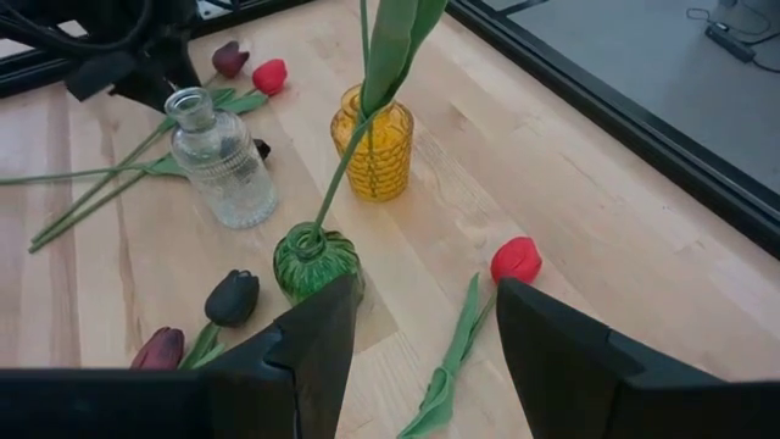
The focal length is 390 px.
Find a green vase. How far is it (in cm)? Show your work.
Location: (315, 255)
Endpoints: (273, 267), (356, 255)
Size in pixels = sqrt((356 - 273)^2 + (267 - 255)^2) = 84 px
Physical size: about 6.3 cm
Distance = focal length * physical size / size in pixels = 390 * 6.3 / 84 = 29.2 cm
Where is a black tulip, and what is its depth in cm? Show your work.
Location: (232, 303)
Endpoints: (217, 325), (250, 274)
Size in pixels = sqrt((250 - 217)^2 + (325 - 274)^2) = 61 px
Physical size: about 4.5 cm
Distance = focal length * physical size / size in pixels = 390 * 4.5 / 61 = 28.8 cm
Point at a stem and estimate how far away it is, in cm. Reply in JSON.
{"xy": [63, 224], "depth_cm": 39.1}
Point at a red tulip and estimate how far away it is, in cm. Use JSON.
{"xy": [161, 354], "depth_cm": 27.3}
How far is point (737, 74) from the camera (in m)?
1.753
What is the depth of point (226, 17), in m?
0.594
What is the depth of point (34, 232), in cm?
38.9
